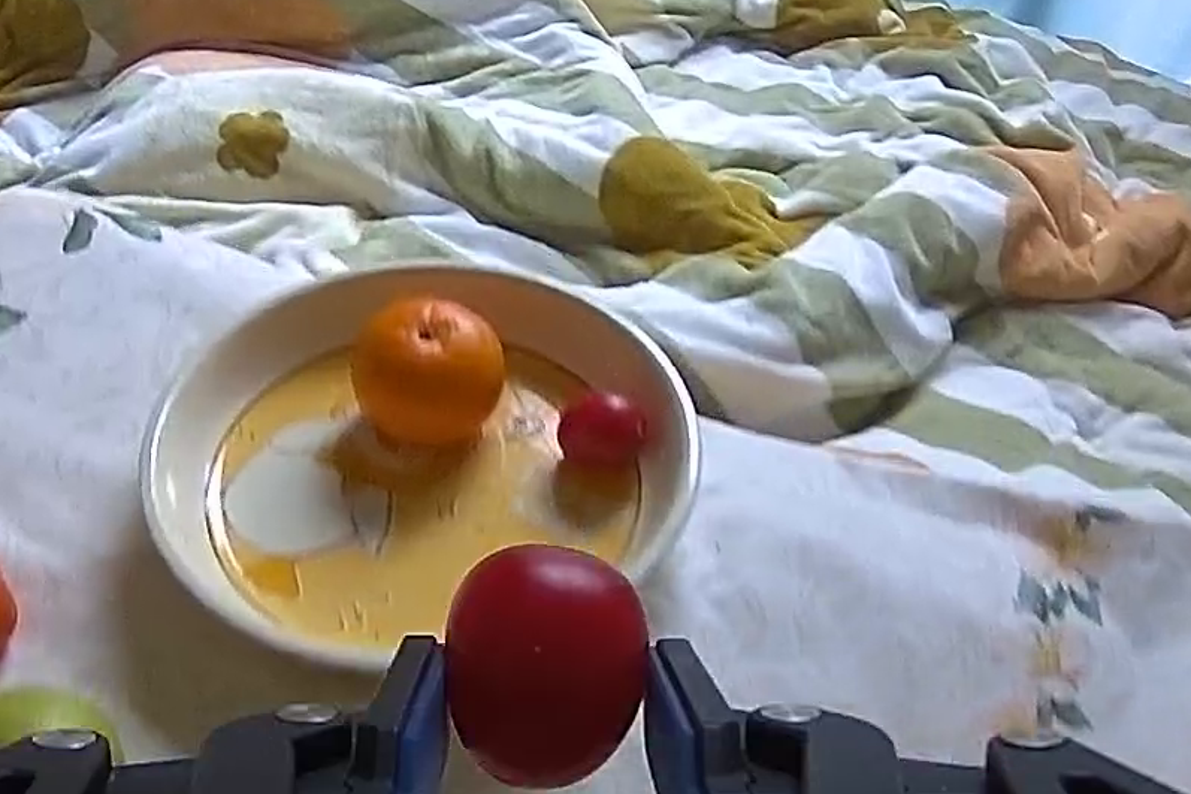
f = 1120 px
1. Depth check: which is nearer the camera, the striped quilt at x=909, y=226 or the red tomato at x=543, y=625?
The red tomato.
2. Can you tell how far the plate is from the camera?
0.45 meters.
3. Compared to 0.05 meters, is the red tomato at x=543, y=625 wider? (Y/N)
N.
